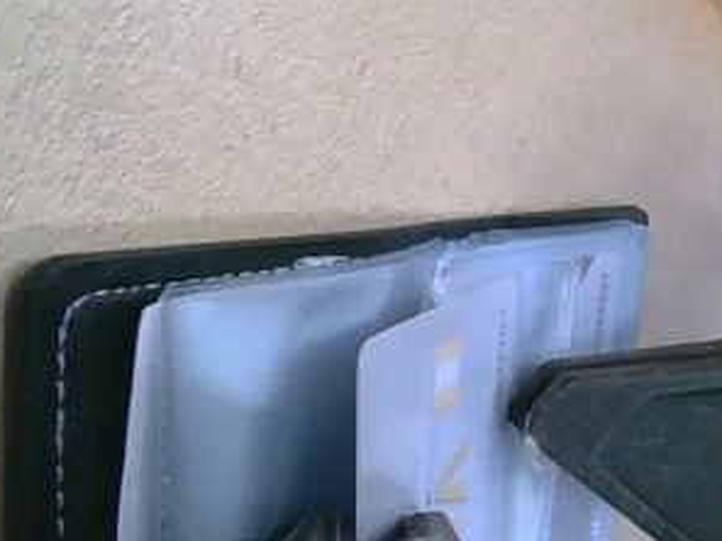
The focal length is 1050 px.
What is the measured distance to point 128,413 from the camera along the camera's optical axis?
0.11 meters

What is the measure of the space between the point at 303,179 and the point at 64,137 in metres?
0.04

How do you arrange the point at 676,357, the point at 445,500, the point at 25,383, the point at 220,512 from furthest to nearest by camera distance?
the point at 676,357 → the point at 445,500 → the point at 220,512 → the point at 25,383

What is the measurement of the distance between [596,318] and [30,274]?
0.399 ft

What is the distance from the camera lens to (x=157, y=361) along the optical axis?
11.5 cm

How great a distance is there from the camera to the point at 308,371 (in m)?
0.14

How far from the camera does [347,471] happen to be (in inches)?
5.78

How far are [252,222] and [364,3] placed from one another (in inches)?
1.36

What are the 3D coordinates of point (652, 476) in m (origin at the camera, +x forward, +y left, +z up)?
(0.168, -0.048, -0.034)

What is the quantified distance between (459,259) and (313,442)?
0.125 ft

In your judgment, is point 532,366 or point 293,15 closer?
point 293,15

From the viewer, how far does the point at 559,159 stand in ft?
0.66

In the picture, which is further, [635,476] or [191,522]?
[635,476]

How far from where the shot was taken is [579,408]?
0.17 meters

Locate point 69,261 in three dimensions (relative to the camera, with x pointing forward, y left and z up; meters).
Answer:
(0.108, 0.029, 0.001)

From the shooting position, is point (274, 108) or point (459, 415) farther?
point (459, 415)

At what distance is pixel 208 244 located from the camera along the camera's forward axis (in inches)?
4.99

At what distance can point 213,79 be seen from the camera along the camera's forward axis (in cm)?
12.3

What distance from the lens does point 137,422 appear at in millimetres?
114

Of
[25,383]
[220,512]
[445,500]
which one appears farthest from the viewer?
[445,500]

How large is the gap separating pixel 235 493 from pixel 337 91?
0.05 m

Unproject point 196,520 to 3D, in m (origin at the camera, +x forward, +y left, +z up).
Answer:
(0.123, 0.019, -0.030)
